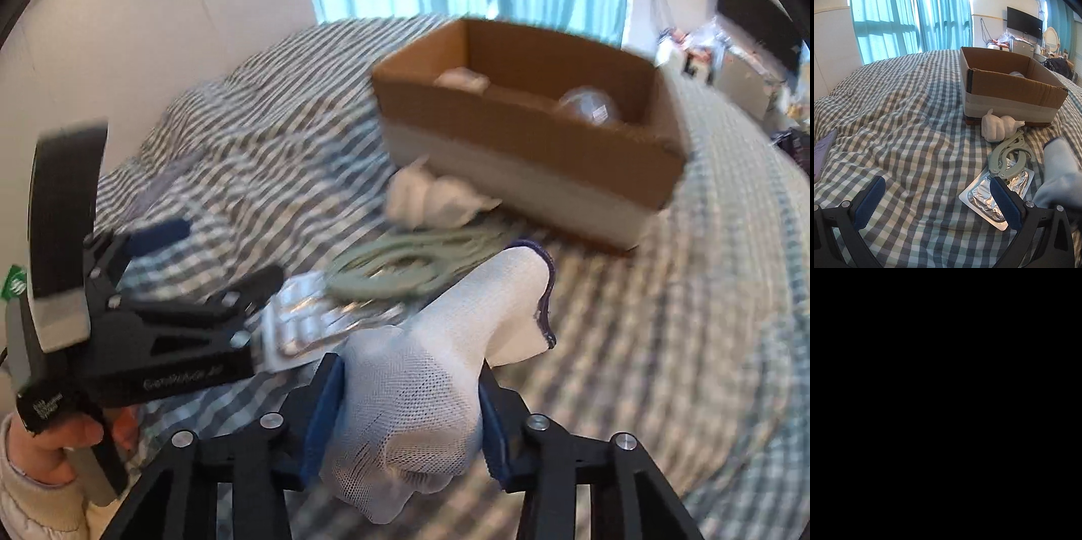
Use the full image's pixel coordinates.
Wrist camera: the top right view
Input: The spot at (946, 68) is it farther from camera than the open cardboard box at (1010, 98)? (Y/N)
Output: Y
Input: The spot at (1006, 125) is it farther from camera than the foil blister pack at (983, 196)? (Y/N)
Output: Y
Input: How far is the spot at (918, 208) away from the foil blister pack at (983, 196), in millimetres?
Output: It comes to 82 mm.
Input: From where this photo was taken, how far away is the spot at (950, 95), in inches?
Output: Close to 12.1 in.
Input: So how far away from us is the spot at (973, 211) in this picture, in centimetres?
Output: The depth is 12.2 cm.
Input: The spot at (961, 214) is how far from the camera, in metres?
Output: Estimated at 0.124 m.
